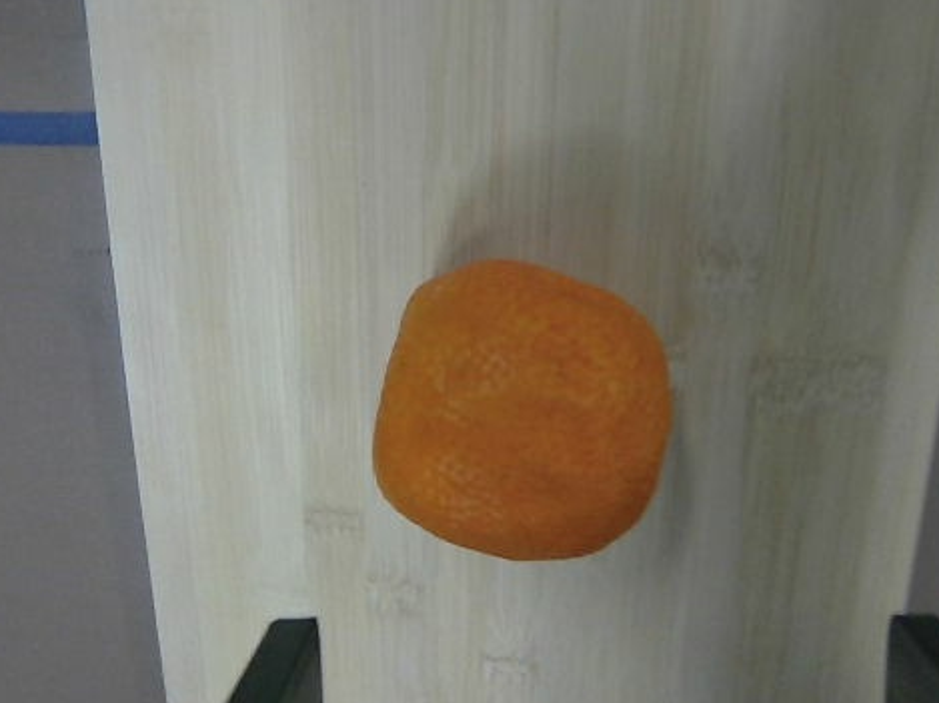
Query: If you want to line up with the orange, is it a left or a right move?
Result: Left.
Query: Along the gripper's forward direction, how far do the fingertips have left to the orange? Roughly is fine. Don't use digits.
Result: Five centimetres.
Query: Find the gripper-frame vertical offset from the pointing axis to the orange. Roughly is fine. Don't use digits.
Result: Up by three centimetres.
